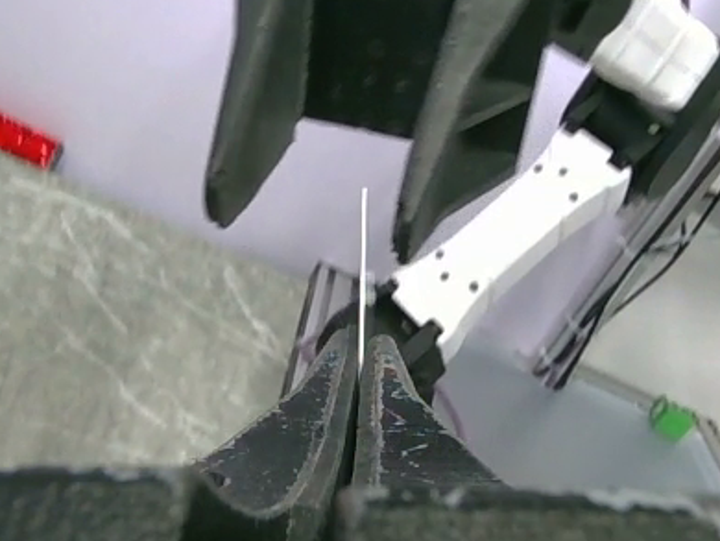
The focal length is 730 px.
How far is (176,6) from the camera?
0.693 m

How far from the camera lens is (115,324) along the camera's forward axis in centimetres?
60.5

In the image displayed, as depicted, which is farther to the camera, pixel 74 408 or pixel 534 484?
pixel 534 484

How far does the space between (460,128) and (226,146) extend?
0.179 ft

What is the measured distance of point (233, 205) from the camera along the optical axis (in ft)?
0.567

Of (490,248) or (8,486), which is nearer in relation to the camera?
(8,486)

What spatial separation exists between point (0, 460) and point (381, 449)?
0.444 metres

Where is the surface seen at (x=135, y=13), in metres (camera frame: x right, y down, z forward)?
(-0.215, -0.246, 0.700)

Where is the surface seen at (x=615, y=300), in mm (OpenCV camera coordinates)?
(279, 32, 776)

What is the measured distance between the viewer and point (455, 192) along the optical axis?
19.0cm

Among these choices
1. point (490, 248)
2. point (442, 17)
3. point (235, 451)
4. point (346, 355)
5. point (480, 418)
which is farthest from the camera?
point (480, 418)

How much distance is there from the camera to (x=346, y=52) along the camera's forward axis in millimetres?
217

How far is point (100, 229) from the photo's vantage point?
70.3cm

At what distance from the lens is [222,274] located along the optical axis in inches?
28.77

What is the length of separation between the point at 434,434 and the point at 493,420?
664 millimetres

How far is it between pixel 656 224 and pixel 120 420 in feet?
1.791

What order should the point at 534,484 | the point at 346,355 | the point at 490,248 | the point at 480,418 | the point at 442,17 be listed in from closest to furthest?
1. the point at 346,355
2. the point at 442,17
3. the point at 490,248
4. the point at 534,484
5. the point at 480,418

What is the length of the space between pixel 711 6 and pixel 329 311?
48.8 cm

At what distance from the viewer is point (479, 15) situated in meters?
0.169

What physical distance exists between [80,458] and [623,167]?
16.69 inches

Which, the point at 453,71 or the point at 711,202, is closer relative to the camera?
the point at 453,71

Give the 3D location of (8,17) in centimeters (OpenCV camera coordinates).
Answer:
(-34.1, -24.6, 71.2)

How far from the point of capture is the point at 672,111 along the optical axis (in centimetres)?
49.7
